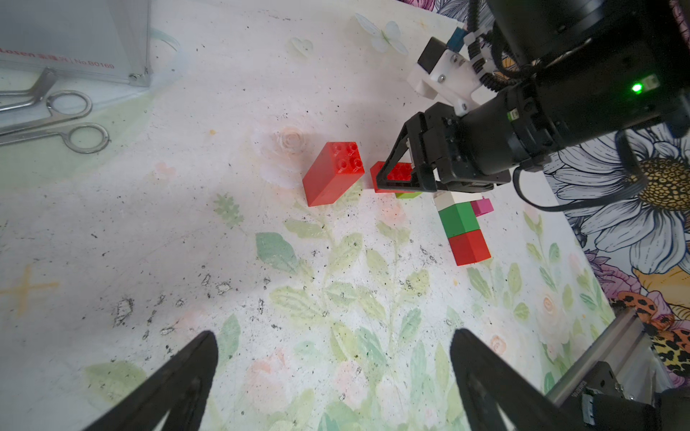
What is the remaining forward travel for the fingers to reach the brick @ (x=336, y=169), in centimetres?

~14.4 centimetres

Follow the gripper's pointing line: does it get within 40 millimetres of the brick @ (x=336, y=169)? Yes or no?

yes

